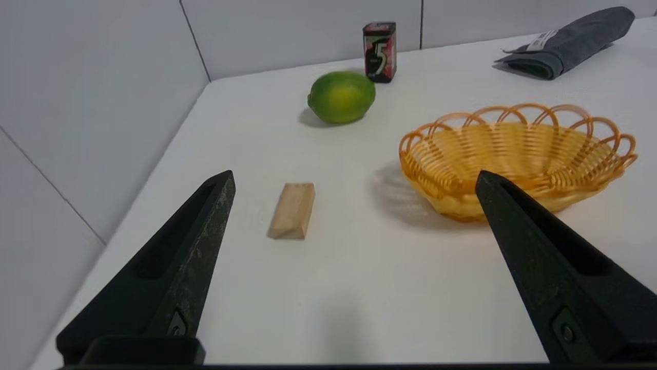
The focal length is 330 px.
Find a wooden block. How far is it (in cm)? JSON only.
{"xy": [292, 211], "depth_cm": 30.7}
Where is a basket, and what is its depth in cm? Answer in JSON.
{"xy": [515, 156], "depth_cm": 31.6}
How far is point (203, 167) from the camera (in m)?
0.416
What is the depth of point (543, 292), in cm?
8.5
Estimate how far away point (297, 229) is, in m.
0.293
